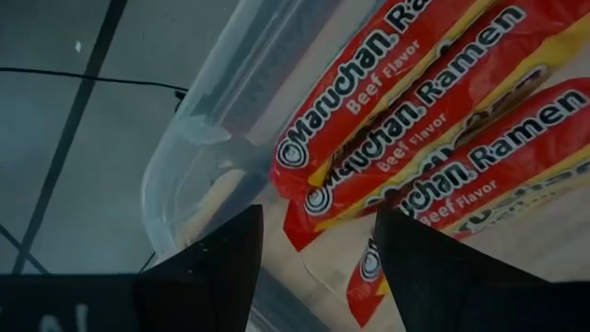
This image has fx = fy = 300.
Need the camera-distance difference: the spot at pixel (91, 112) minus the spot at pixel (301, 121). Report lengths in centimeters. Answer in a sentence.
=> The spot at pixel (91, 112) is 131.6 cm farther back.
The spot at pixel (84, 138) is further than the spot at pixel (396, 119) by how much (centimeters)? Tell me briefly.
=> by 139.3 cm
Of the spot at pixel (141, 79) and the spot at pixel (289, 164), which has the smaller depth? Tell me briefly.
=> Looks like the spot at pixel (289, 164).
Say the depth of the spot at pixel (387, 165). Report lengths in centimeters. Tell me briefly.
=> Estimated at 12.0 cm.
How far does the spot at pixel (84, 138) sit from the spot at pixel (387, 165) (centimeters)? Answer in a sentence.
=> My estimate is 178.8 cm.
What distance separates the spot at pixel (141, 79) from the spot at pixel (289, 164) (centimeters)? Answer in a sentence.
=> My estimate is 138.8 cm.
